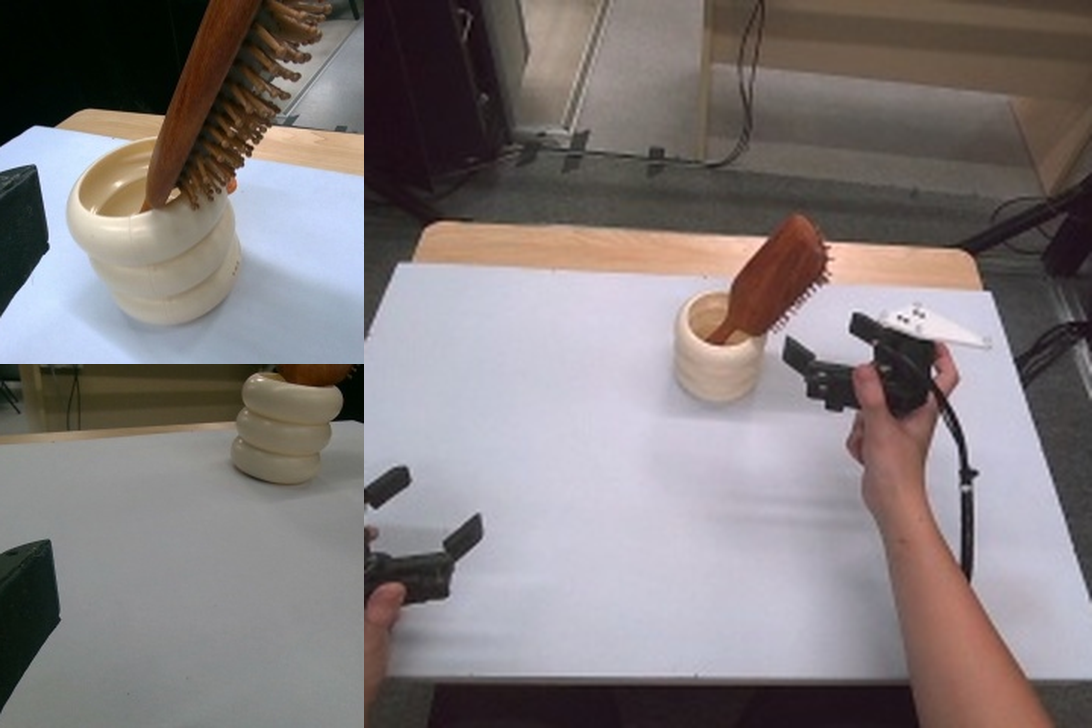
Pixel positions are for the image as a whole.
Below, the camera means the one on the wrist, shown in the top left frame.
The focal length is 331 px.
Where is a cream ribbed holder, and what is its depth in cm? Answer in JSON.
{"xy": [160, 243], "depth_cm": 17.6}
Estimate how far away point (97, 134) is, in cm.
52.4
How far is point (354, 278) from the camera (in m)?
0.22
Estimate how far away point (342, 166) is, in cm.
34.1
